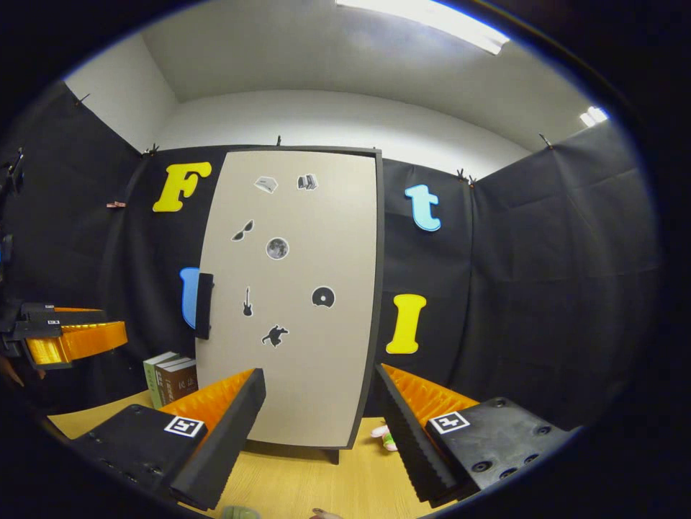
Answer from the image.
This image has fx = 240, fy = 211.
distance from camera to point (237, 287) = 37.7 centimetres
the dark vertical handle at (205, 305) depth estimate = 35.6 centimetres
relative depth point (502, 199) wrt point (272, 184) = 49.7 centimetres
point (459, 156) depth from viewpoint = 120.4 centimetres
